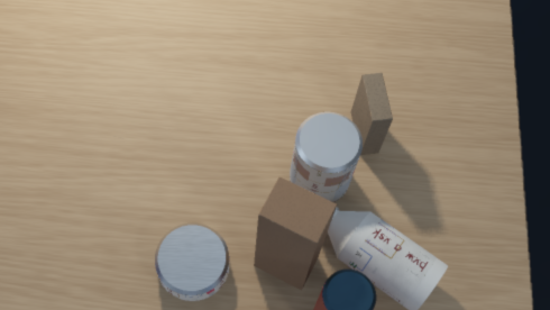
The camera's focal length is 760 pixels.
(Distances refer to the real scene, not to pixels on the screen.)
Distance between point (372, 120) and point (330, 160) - 77 mm
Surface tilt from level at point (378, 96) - 0 degrees
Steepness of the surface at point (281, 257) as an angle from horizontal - 90 degrees
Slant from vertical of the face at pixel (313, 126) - 89 degrees
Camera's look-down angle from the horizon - 66 degrees
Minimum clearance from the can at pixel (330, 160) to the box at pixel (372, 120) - 23 mm
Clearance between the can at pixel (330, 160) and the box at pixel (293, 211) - 55 mm
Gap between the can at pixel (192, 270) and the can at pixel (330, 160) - 109 mm
